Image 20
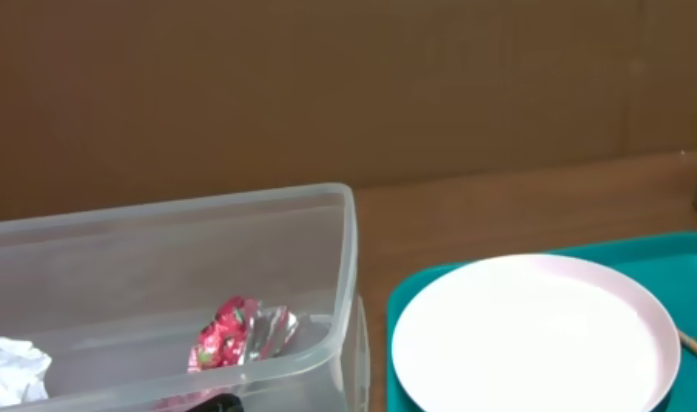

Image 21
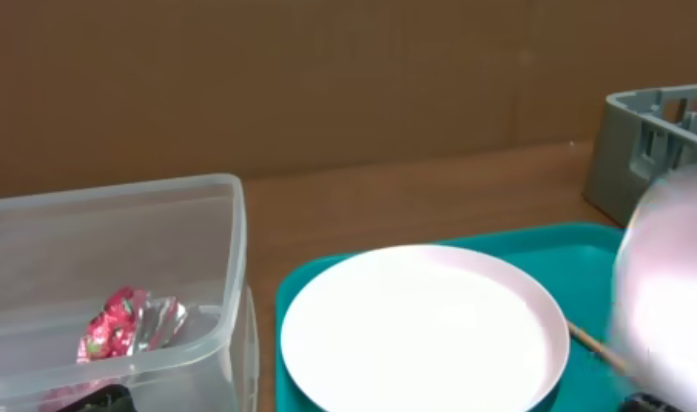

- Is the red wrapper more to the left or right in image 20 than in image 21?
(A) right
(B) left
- A
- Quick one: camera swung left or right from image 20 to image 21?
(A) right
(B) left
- A
